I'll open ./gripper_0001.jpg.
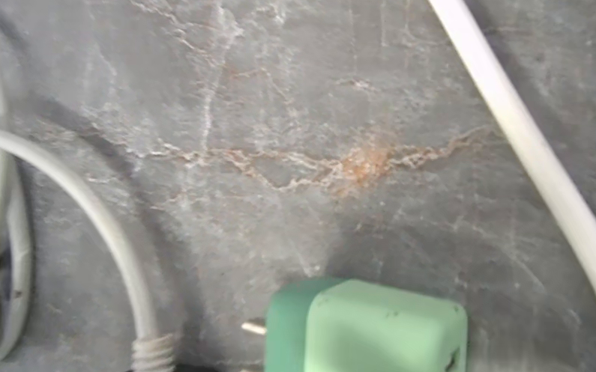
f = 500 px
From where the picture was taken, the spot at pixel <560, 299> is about 11.1 centimeters away.
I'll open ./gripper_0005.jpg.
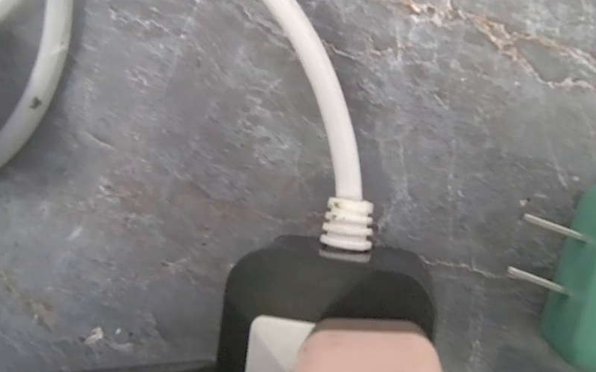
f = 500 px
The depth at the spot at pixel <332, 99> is 13.2 centimeters.
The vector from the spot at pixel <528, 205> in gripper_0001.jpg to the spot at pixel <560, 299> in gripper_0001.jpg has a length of 2.2 centimeters.
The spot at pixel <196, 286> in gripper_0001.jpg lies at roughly 18.3 centimeters from the camera.
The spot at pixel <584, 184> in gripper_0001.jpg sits 10.8 centimeters from the camera.
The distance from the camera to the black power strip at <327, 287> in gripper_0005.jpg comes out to 11.3 centimeters.
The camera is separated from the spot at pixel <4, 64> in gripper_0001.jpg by 25.4 centimeters.
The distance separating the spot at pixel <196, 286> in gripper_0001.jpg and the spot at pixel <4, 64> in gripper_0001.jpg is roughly 15.1 centimeters.
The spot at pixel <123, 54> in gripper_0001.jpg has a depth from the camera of 20.3 centimeters.
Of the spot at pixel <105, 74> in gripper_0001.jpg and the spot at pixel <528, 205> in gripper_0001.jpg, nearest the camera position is the spot at pixel <528, 205> in gripper_0001.jpg.
